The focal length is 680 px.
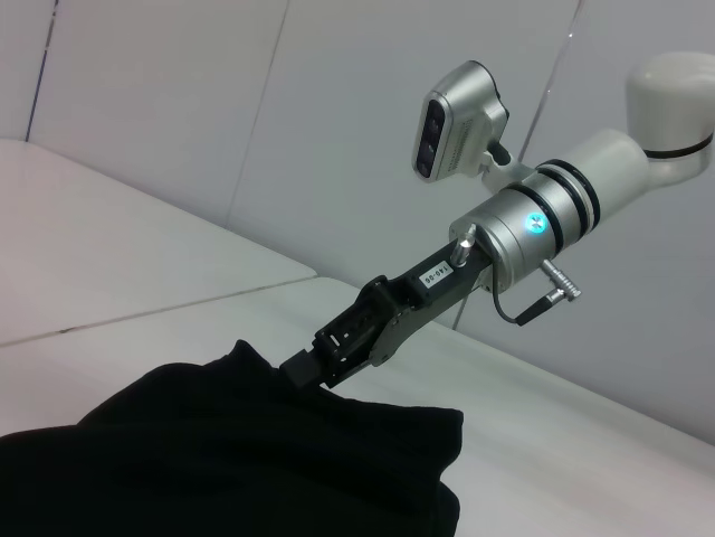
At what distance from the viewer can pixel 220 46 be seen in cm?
92.4

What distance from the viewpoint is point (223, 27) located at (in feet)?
3.011

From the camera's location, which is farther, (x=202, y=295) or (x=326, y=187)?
(x=326, y=187)

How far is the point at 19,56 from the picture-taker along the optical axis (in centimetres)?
98.8

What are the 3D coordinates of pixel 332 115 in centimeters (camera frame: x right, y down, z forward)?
(-2.3, -20.3, 88.2)

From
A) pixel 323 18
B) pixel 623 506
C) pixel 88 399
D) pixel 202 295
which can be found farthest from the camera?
pixel 323 18

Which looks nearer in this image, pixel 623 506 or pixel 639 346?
pixel 623 506

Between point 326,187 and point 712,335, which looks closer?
point 712,335

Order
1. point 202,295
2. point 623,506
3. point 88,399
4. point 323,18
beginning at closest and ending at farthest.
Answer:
1. point 88,399
2. point 623,506
3. point 202,295
4. point 323,18

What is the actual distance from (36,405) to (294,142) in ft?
1.868

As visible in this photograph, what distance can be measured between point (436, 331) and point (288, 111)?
350 mm

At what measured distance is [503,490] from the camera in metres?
0.498

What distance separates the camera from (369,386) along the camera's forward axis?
0.602 metres

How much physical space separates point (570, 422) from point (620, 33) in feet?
1.389

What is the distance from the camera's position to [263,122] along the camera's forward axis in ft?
3.019

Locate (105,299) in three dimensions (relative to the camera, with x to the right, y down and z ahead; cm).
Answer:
(-21.3, 2.3, 59.6)

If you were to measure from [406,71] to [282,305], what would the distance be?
0.335 metres

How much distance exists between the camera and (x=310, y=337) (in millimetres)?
670

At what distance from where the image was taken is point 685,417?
77.6cm

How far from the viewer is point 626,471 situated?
0.605 meters

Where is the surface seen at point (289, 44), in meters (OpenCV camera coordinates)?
(-0.078, -0.297, 0.889)

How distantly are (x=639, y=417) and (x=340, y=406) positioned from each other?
19.06 inches

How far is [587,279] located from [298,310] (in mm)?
336
